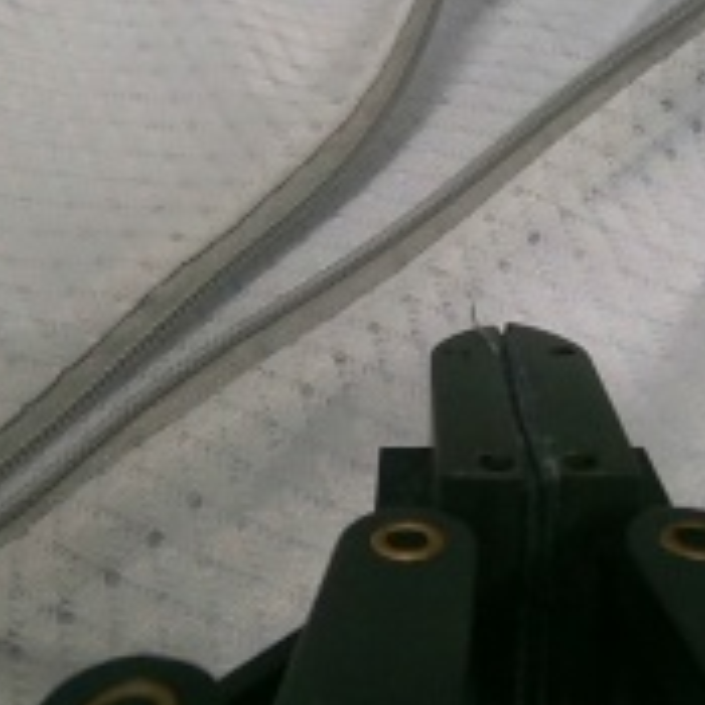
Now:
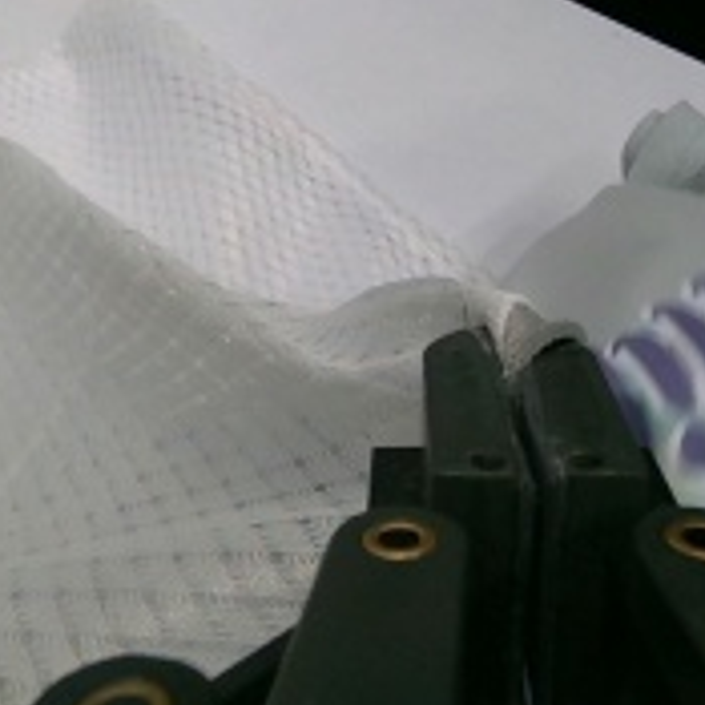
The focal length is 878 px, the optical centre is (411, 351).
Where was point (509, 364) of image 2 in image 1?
moved
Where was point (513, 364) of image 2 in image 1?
moved
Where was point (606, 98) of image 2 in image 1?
out of view
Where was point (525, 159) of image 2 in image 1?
out of view
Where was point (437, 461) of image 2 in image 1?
on the gripper
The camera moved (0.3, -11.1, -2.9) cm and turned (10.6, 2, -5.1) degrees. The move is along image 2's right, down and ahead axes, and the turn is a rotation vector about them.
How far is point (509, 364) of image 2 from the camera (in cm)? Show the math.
In image 1: it moved, so can't triangulate
Estimated depth ≈ 10.9 cm
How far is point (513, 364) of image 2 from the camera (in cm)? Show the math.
In image 1: it moved, so can't triangulate
Estimated depth ≈ 10.9 cm
